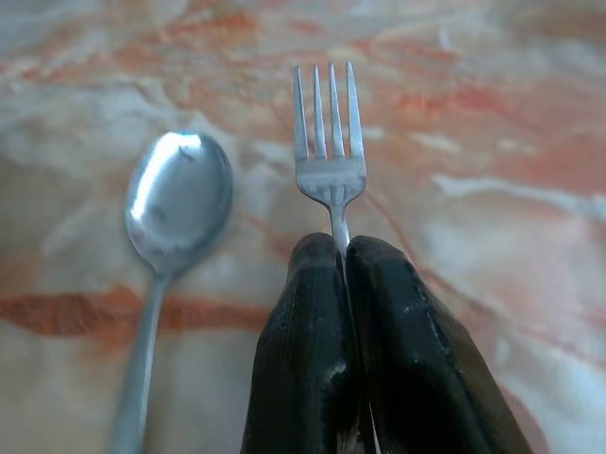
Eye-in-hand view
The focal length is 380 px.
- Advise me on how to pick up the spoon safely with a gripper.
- Grip it by its slim handle and keep the bowl level as you lift.
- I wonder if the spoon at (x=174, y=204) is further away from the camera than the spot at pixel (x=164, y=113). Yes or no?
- no
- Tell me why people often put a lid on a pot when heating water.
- A lid traps heat and steam, so the water boils sooner and less energy is wasted.
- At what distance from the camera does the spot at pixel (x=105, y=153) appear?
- approximately 170 millimetres
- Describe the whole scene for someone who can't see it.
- A silver metal fork and a silver metal spoon lie on a pale, marbled surface with reddish-orange streaks. Two dark gripper fingers reach in from the bottom, around the fork's handle, while the spoon is off to the left.
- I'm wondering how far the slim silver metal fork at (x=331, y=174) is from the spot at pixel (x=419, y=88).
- approximately 95 millimetres
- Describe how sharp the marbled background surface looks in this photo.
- Blurry and out of focus.
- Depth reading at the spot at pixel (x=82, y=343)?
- approximately 114 millimetres
